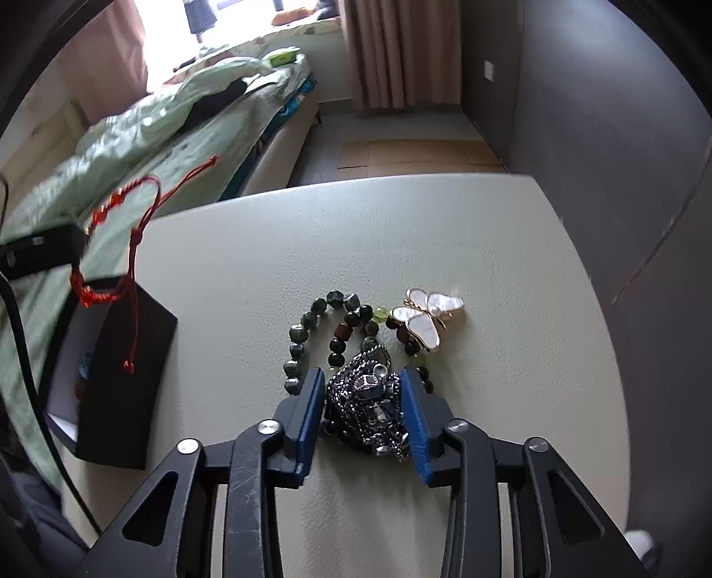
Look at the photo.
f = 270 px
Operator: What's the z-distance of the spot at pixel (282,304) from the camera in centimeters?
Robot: 16.1cm
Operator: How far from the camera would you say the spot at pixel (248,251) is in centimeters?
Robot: 19.0cm
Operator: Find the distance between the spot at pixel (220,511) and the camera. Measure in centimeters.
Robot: 10.4cm
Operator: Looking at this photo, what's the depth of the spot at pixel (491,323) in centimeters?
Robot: 13.3cm
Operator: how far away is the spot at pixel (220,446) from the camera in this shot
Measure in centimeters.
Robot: 6.9cm
